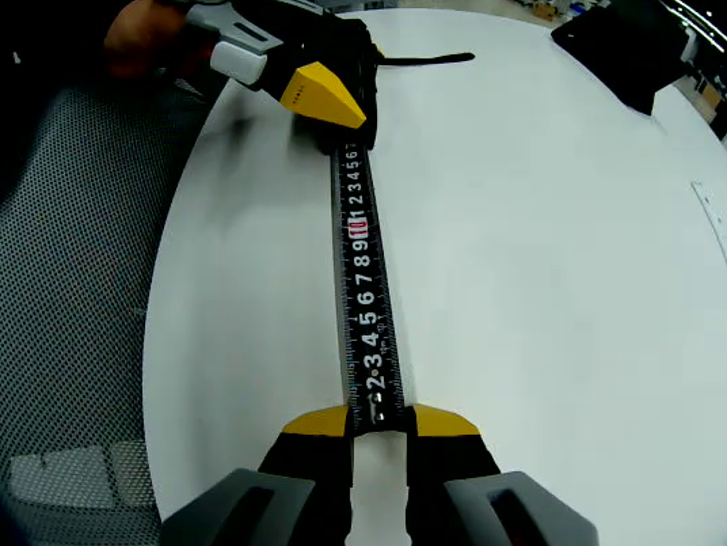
The width across the tape measure seen at (368,336) works out to 2 cm.
